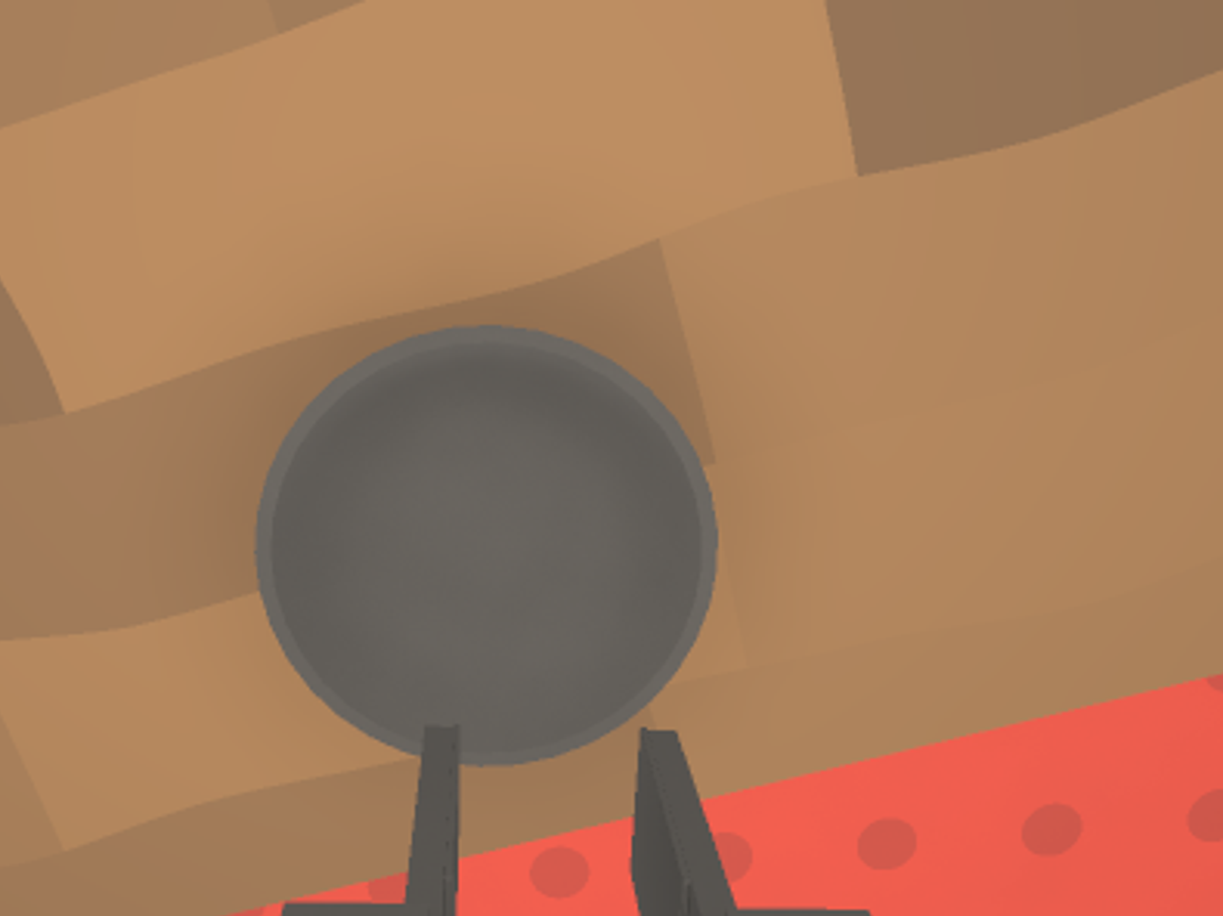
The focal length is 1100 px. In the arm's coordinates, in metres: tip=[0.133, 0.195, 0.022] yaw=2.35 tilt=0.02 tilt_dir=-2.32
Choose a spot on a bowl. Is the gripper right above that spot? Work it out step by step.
Bowl: pixel (487, 543)
Spot straight below the gripper: (528, 607)
Error right in the picture ≈ -0.009 m
Error up in the picture ≈ 0.014 m
Picture right, in the arm's axes = (cos(yaw), sin(yaw)) = (cos(2.35), sin(2.35)) = (-0.703, 0.711)
Picture up, in the arm's axes = (-sin(yaw), cos(yaw)) = (-0.711, -0.703)
Move = error right × picture right + error up × picture up = -0.009 × (-0.703, 0.711) + 0.014 × (-0.711, -0.703) = (-0.004, -0.016) m
Target = tip + move = (0.133, 0.195) + (-0.004, -0.016) = (0.129, 0.179) m
Distance to move = √((-0.004)² + (-0.016)²) = 0.016 m
Lined up (within 0.02 m)? 0.016 < 0.02, so yes
